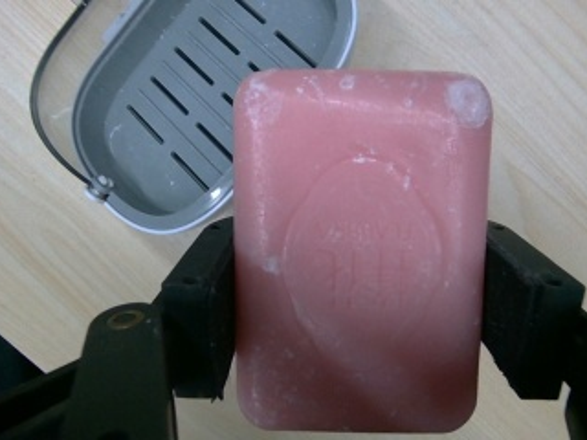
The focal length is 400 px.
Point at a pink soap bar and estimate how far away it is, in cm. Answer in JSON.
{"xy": [364, 142], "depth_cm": 7.1}
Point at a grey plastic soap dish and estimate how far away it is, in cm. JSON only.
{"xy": [147, 61], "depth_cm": 17.2}
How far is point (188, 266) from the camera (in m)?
0.074
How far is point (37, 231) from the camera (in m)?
0.210
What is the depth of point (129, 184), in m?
0.170
